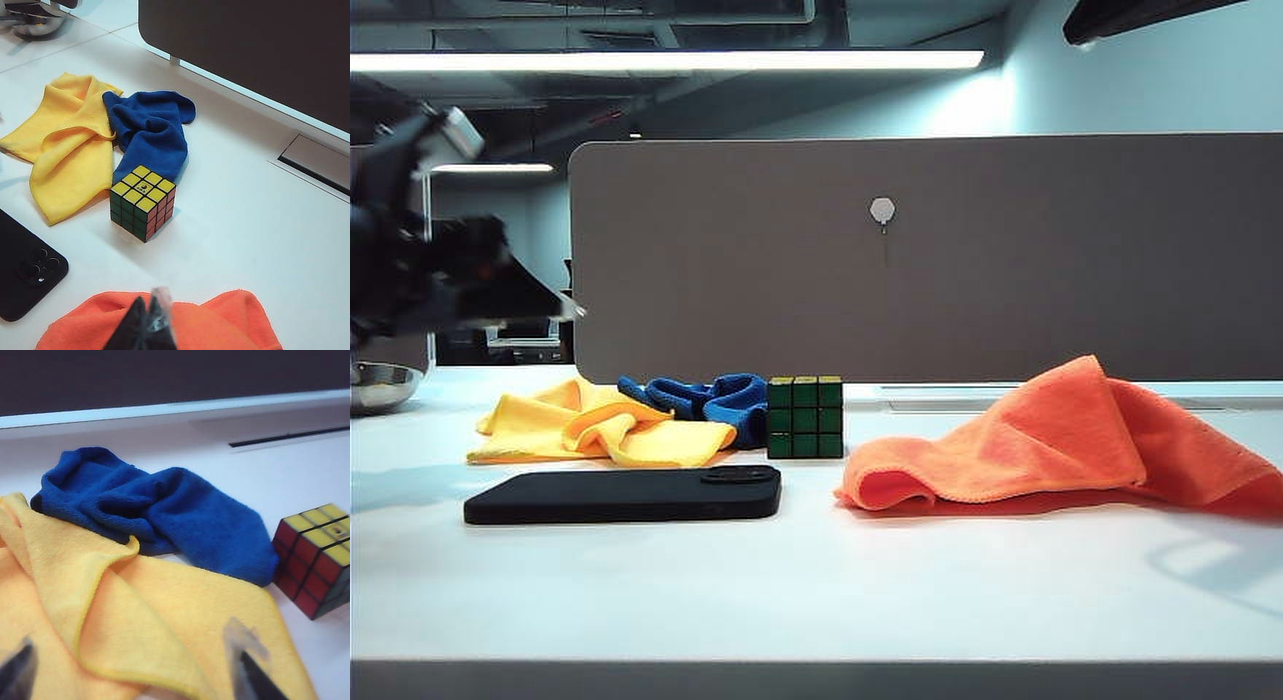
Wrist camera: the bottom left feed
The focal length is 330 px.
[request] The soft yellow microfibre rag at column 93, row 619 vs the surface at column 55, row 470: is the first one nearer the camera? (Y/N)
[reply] Y
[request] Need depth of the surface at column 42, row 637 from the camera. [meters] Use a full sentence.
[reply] The surface at column 42, row 637 sits 0.21 m from the camera.
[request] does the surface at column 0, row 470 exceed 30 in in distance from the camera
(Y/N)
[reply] N
